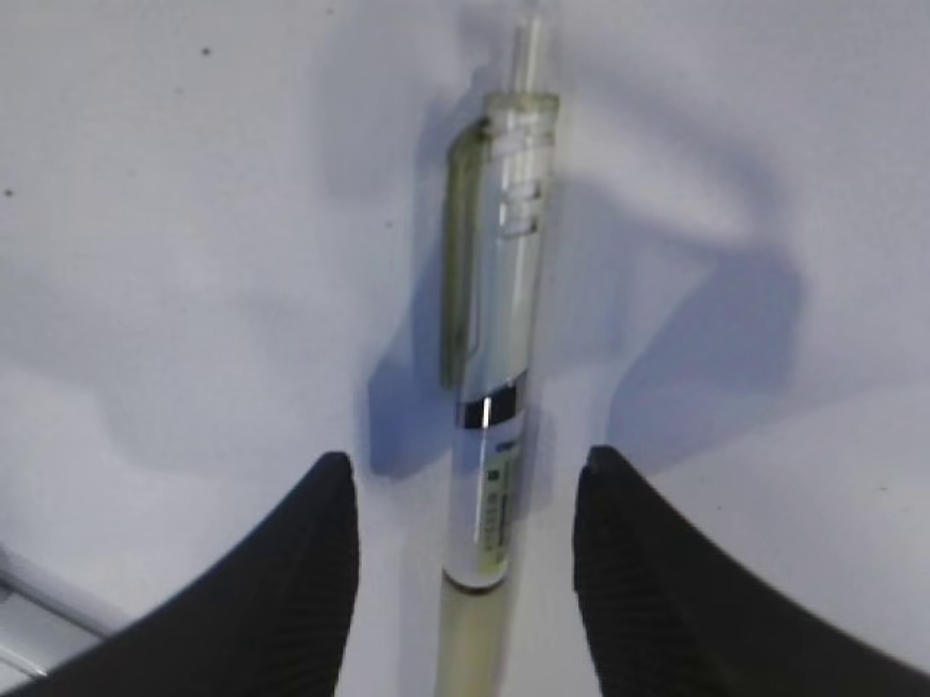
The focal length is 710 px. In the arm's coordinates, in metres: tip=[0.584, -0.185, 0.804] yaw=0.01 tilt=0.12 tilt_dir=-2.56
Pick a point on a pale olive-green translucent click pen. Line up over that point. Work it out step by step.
Pale olive-green translucent click pen: pixel (494, 365)
Spot straight below the gripper: (461, 470)
Offset right in the picture ≈ 0.005 m
Offset up in the picture ≈ 0.019 m
Picture right, in the arm's axes = (cos(yaw), sin(yaw)) = (cos(0.01), sin(0.01)) = (1.000, 0.010)
Picture up, in the arm's axes = (-sin(yaw), cos(yaw)) = (-0.010, 1.000)
Move = offset right · picture right + offset up · picture up = 0.005 · (1.000, 0.010) + 0.019 · (-0.010, 1.000) = (0.005, 0.019) m
Goal = tip + move = (0.584, -0.185) + (0.005, 0.019) = (0.589, -0.166) m
Distance to move = √(0.005² + 0.019²) = 0.01965 m
Lined up already (within 0.02 m)? 0.01965 < 0.02, so yes
